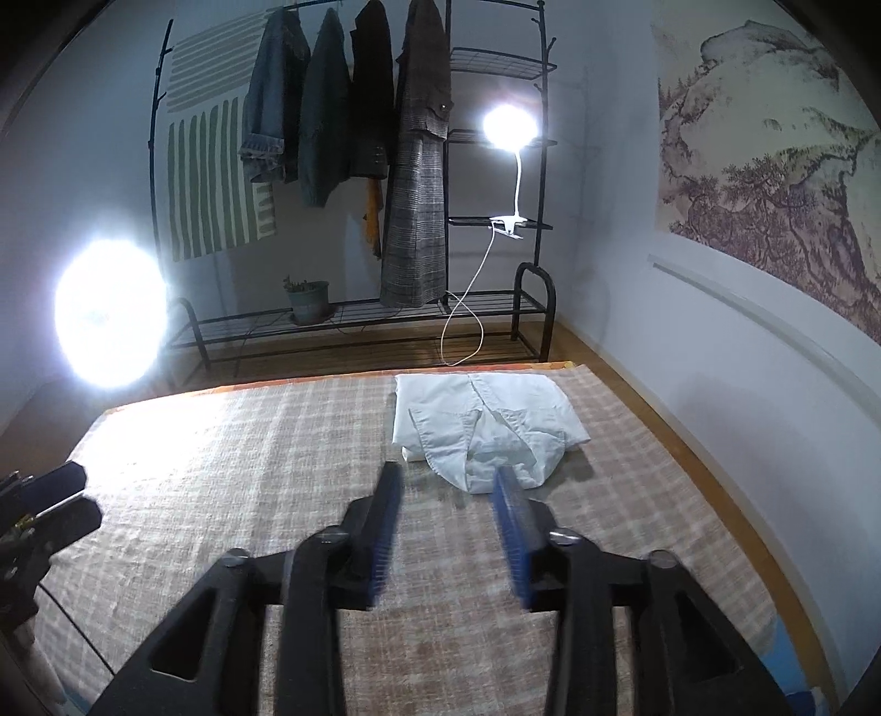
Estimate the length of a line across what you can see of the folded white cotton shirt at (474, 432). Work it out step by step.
Actual size ≈ 27.4 cm
Opposite edges: (392, 435), (587, 430)
Size in pixels = √((587 - 392)² + (435 - 430)²) = 195 px
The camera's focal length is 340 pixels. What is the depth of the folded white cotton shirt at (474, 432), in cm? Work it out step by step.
Depth = focal length × actual size / size in pixels = 340 × 27.4 / 195 = 47.8 cm
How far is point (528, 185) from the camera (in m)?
1.304
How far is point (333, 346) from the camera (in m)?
1.382
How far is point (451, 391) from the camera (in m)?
0.524
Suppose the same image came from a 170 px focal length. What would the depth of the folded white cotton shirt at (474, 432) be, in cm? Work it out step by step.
Depth = focal length × actual size / size in pixels = 170 × 27.4 / 195 = 23.9 cm
